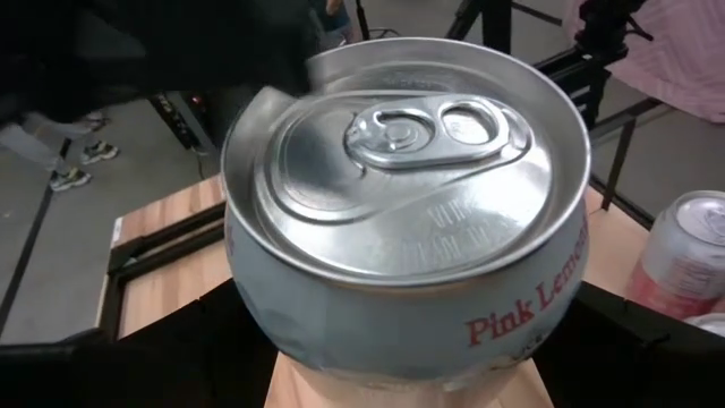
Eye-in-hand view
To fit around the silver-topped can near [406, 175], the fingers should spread 6 centimeters.
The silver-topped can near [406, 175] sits 6 centimeters from the camera.
